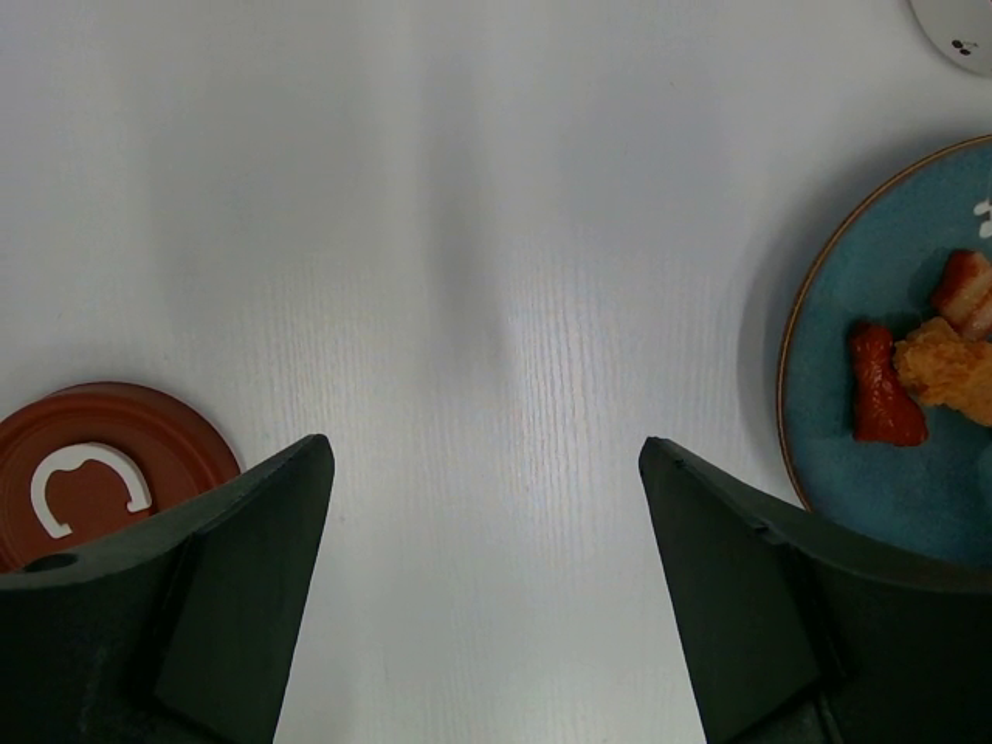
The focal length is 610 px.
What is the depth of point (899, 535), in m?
0.299
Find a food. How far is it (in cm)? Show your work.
Pixel: (887, 414)
Edges: (885, 329), (891, 444)
Span in the image = sqrt((891 - 885)^2 + (444 - 329)^2) = 115 px
Physical span ≈ 5.4 cm
Distance = focal length * physical span / span in the image = 610 * 5.4 / 115 = 28.6 cm
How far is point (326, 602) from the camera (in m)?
0.300
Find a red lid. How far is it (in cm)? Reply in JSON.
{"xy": [98, 456], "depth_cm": 26.1}
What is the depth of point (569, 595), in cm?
31.1
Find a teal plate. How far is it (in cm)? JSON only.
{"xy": [921, 499], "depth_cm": 30.4}
